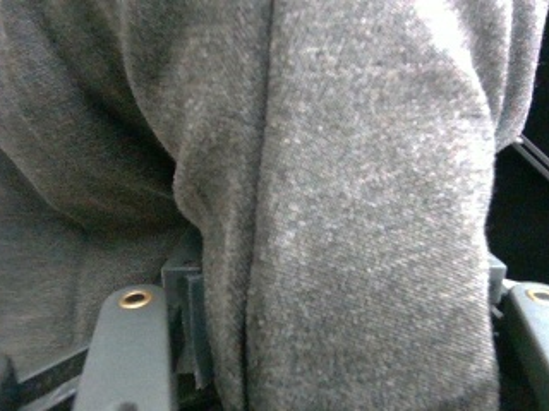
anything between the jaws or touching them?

Yes, a bunched-up piece of grey woven fabric is between the jaws.

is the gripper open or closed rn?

Open at least partway, jaws apart

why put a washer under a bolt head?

It spreads the clamping load over a wider area and protects the surface.

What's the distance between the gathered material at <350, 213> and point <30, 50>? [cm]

8.7 centimetres

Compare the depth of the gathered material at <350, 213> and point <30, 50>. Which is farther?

Point <30, 50>

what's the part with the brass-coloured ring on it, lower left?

It looks like one of the gripper's own grey fingers or jaw parts.

